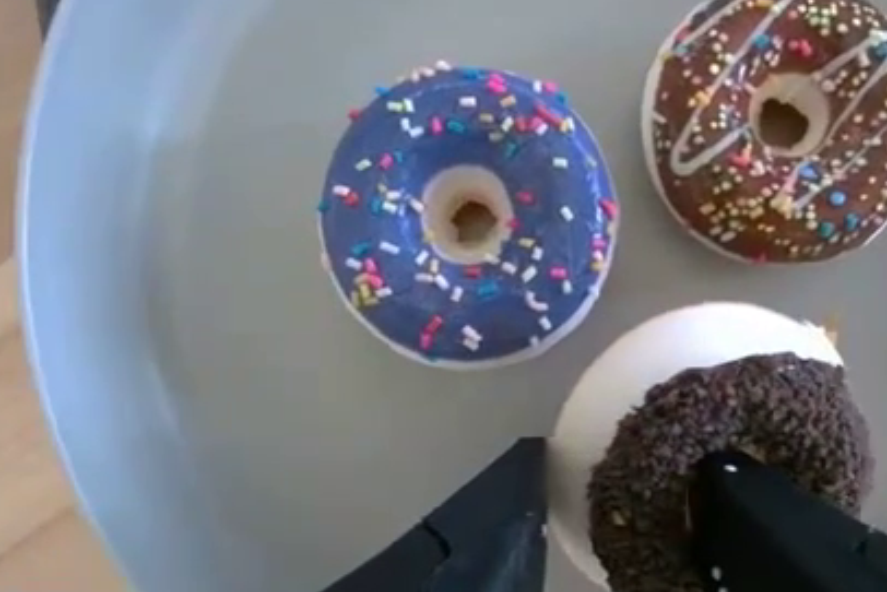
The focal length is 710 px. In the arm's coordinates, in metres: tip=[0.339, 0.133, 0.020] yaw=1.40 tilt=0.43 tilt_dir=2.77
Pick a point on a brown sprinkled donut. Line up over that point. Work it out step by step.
Brown sprinkled donut: pixel (789, 119)
Spot straight below the gripper: (600, 471)
Gap right in the picture ≈ 0.034 m
Gap up in the picture ≈ 0.060 m
Picture right, in the arm's axes = (cos(yaw), sin(yaw)) = (cos(1.40), sin(1.40)) = (0.170, 0.985)
Picture up, in the arm's axes = (-sin(yaw), cos(yaw)) = (-0.985, 0.170)
Move = gap right * picture right + gap up * picture up = 0.034 * (0.170, 0.985) + 0.060 * (-0.985, 0.170) = (-0.053, 0.044) m
Goal = tip + move = (0.339, 0.133) + (-0.053, 0.044) = (0.286, 0.177) m
Distance to move = sqrt((-0.053)^2 + 0.044^2) = 0.069 m
Lined up already (within 0.02 m)? 0.069 >= 0.02, so no
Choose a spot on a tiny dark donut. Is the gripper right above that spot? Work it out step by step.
Tiny dark donut: pixel (748, 440)
Spot straight below the gripper: (600, 471)
Gap right in the picture ≈ 0.016 m
Gap up in the picture ≈ 0.006 m
Picture right, in the arm's axes = (cos(yaw), sin(yaw)) = (cos(1.40), sin(1.40)) = (0.170, 0.985)
Picture up, in the arm's axes = (-sin(yaw), cos(yaw)) = (-0.985, 0.170)
Move = gap right * picture right + gap up * picture up = 0.016 * (0.170, 0.985) + 0.006 * (-0.985, 0.170) = (-0.003, 0.017) m
Goal = tip + move = (0.339, 0.133) + (-0.003, 0.017) = (0.336, 0.150) m
Distance to move = sqrt((-0.003)^2 + 0.017^2) = 0.017 m
Lined up (within 0.02 m)? 0.017 < 0.02, so yes
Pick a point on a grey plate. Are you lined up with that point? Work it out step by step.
Grey plate: pixel (204, 451)
Spot straight below the gripper: (600, 471)
Gap right in the picture ≈ -0.067 m
Gap up in the picture ≈ 0.003 m
Picture right, in the arm's axes = (cos(yaw), sin(yaw)) = (cos(1.40), sin(1.40)) = (0.170, 0.985)
Picture up, in the arm's axes = (-sin(yaw), cos(yaw)) = (-0.985, 0.170)
Move = gap right * picture right + gap up * picture up = -0.067 * (0.170, 0.985) + 0.003 * (-0.985, 0.170) = (-0.014, -0.065) m
Goal = tip + move = (0.339, 0.133) + (-0.014, -0.065) = (0.325, 0.068) m
Distance to move = sqrt((-0.014)^2 + (-0.065)^2) = 0.066 m
Lined up (within 0.02 m)? 0.066 >= 0.02, so no
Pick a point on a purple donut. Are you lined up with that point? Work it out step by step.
Purple donut: pixel (466, 217)
Spot straight below the gripper: (600, 471)
Gap right in the picture ≈ -0.021 m
Gap up in the picture ≈ 0.042 m
Picture right, in the arm's axes = (cos(yaw), sin(yaw)) = (cos(1.40), sin(1.40)) = (0.170, 0.985)
Picture up, in the arm's axes = (-sin(yaw), cos(yaw)) = (-0.985, 0.170)
Move = gap right * picture right + gap up * picture up = -0.021 * (0.170, 0.985) + 0.042 * (-0.985, 0.170) = (-0.045, -0.014) m
Goal = tip + move = (0.339, 0.133) + (-0.045, -0.014) = (0.294, 0.119) m
Distance to move = sqrt((-0.045)^2 + (-0.014)^2) = 0.047 m
Lined up (within 0.02 m)? 0.047 >= 0.02, so no
